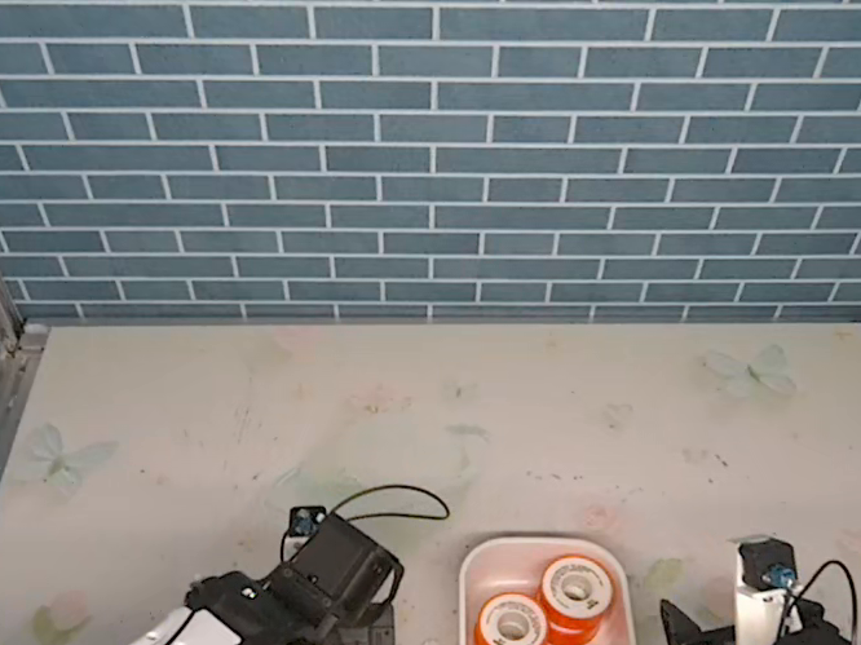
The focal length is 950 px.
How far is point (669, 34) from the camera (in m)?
0.973
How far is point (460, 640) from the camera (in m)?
0.889
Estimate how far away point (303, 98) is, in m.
1.026
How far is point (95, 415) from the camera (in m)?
1.148
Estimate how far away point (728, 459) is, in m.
1.109
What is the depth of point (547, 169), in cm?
109.2
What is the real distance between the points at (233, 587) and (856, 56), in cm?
83.5
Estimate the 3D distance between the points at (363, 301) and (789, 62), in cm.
57.3
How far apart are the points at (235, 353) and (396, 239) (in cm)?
25.4
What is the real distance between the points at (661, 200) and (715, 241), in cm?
9.9
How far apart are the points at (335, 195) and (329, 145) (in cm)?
7.0
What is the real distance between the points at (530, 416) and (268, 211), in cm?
39.8
